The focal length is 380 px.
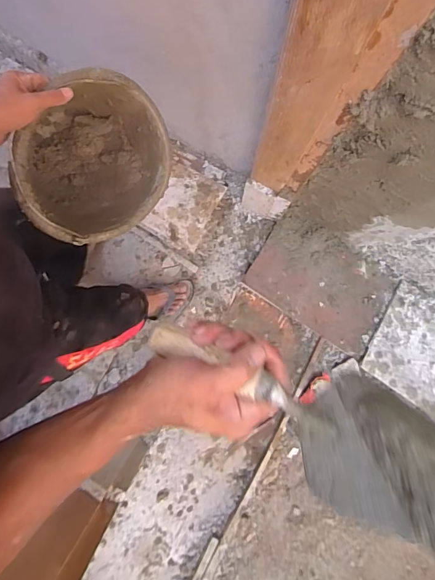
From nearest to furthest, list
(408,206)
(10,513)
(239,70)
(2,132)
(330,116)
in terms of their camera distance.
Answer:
1. (10,513)
2. (2,132)
3. (330,116)
4. (239,70)
5. (408,206)

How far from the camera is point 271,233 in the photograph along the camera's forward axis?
49.21 inches

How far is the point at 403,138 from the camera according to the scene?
1.782 feet

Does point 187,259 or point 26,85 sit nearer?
point 26,85

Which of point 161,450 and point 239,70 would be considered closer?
point 239,70

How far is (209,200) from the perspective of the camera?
4.033 feet

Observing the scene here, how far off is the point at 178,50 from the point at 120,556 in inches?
50.80

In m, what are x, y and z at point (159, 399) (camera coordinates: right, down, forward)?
(-0.046, 0.075, 0.350)

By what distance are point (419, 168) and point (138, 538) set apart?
1182 mm

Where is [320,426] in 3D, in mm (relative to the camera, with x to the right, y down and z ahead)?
(82, 94, 346)

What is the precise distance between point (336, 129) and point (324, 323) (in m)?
0.787

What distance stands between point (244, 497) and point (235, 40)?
3.821ft

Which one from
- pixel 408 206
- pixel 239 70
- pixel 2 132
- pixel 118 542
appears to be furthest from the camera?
pixel 118 542

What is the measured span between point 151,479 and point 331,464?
1.024 m

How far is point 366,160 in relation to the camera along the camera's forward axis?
2.191 feet

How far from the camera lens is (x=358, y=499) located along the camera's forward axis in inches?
12.51

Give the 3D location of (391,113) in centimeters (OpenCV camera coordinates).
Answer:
(25.8, -26.6, 50.4)

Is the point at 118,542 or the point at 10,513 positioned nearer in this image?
the point at 10,513

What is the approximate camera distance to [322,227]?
47.71 inches

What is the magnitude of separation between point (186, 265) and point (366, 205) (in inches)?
24.60

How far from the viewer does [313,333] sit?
1.275m

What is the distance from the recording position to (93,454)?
36.5 cm

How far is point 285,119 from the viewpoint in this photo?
0.588 meters
